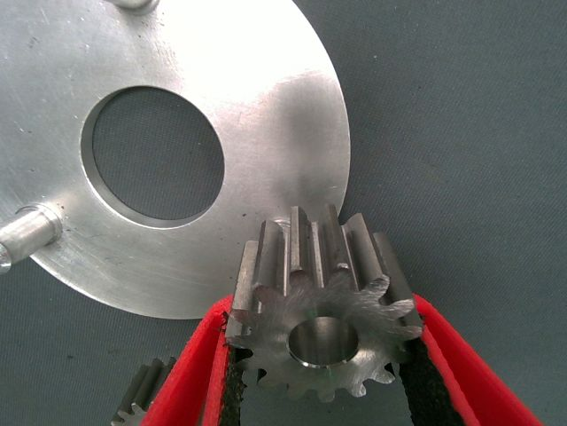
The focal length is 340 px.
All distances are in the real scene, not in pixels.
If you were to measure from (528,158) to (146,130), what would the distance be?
13.2cm

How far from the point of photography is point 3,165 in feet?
0.370

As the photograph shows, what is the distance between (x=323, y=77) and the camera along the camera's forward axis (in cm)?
10.4

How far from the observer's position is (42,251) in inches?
4.90

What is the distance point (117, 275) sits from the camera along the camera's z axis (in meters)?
0.131

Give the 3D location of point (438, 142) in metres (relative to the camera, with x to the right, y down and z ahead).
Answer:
(0.052, -0.026, 0.116)

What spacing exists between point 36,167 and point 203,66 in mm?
67

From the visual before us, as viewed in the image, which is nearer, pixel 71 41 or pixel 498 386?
pixel 498 386

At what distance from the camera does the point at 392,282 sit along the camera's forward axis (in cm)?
7.4

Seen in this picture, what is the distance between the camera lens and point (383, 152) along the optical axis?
0.118 metres

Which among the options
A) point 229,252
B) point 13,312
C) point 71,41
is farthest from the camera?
point 13,312

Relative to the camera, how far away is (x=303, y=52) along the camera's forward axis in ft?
0.329

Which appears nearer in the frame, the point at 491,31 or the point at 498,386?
the point at 498,386

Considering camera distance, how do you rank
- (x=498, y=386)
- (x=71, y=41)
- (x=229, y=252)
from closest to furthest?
(x=498, y=386)
(x=71, y=41)
(x=229, y=252)

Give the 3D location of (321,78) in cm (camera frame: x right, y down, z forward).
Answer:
(1.1, -4.3, 10.4)

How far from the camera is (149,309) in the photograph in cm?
13.7

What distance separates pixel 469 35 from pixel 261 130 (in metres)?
0.070

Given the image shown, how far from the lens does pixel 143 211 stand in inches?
4.96

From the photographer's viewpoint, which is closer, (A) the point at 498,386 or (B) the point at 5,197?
(A) the point at 498,386

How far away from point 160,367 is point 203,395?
10.0cm

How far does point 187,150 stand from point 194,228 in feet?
0.090

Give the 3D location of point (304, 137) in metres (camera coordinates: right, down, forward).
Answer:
(0.006, -0.027, 0.110)

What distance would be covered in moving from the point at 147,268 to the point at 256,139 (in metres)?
0.065
